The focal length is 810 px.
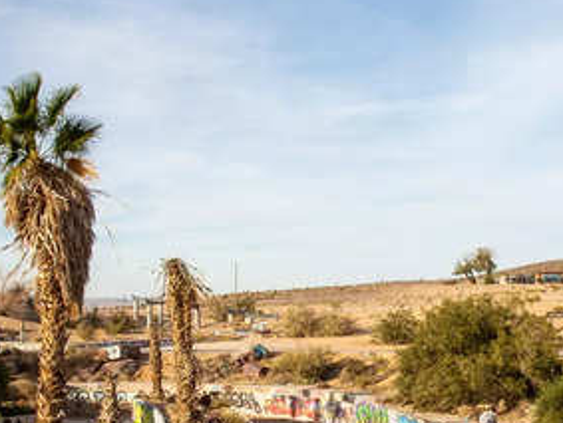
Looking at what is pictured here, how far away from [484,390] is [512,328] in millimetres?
3812

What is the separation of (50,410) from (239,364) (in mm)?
39645

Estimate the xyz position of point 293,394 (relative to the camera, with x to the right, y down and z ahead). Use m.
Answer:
(0.67, 10.13, 43.94)

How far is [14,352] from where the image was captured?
5570 centimetres

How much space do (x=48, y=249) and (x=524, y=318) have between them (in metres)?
26.8

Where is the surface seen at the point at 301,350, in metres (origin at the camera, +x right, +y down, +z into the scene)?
(1.50, 10.41, 59.52)

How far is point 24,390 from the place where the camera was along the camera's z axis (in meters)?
42.7

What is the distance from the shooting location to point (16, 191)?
19.5 m

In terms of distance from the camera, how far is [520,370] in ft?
120

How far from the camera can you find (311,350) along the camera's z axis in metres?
57.6

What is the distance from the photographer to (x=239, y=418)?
1213 inches

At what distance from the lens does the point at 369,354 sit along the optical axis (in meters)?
58.9

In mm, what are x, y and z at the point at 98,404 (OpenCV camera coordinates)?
(-9794, 10404, 43114)

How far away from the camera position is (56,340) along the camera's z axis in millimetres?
18911

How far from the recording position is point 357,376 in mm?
51693
